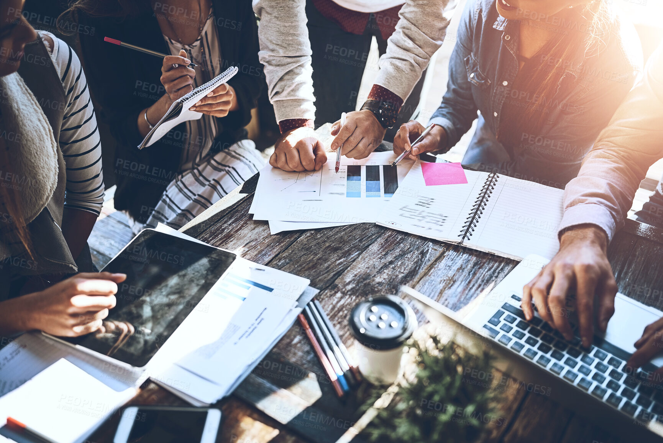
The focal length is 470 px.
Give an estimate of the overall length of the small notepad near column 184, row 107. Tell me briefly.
Best guess, 22.5 cm.
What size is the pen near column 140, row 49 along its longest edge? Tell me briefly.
Roughly 19.5 cm at its longest.
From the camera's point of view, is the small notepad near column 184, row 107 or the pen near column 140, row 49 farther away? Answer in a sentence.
My answer is the pen.
